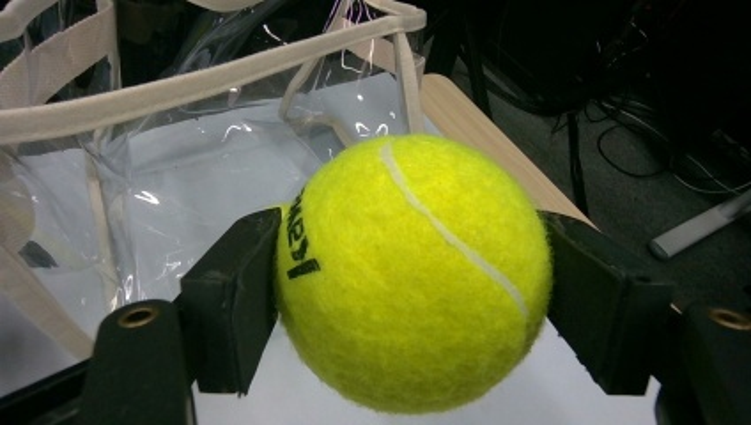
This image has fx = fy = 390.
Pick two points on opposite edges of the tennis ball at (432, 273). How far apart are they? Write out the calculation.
True size: about 5.8 cm
Edge pixels: (277, 273), (549, 273)
Apparent size = 549 - 277 = 272 px
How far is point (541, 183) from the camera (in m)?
0.45
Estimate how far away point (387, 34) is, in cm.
24.2
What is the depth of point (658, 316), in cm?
6.7
